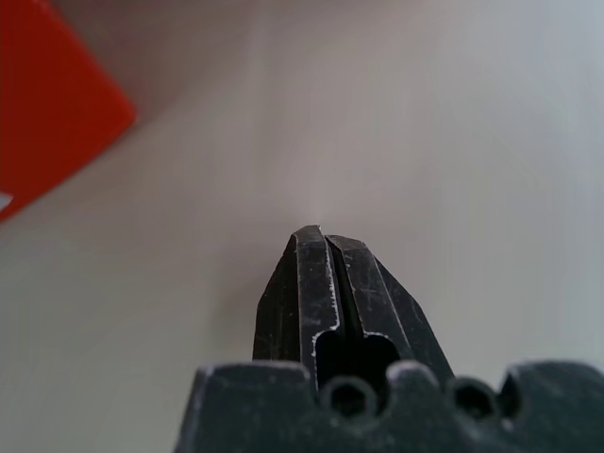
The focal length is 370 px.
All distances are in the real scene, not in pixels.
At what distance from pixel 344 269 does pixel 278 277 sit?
0.51 inches

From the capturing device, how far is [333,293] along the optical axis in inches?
2.57

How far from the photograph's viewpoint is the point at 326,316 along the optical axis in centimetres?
6.1

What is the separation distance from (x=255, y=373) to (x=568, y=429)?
0.130ft

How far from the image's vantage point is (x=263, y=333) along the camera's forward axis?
66mm

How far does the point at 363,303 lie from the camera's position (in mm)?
65

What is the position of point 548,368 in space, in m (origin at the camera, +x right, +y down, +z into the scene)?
(0.035, 0.020, 0.052)

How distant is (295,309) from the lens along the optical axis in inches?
2.48

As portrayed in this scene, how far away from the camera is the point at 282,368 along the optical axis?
5.2 cm

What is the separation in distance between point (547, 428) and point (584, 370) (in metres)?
0.01

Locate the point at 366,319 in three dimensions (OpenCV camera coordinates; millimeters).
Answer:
(11, 15, 62)

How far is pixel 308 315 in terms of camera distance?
6.1 centimetres

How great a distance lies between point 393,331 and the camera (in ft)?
0.20

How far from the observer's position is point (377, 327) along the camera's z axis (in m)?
0.06

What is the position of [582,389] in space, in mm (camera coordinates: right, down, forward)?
(38, 22, 49)

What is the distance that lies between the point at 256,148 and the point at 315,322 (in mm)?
68
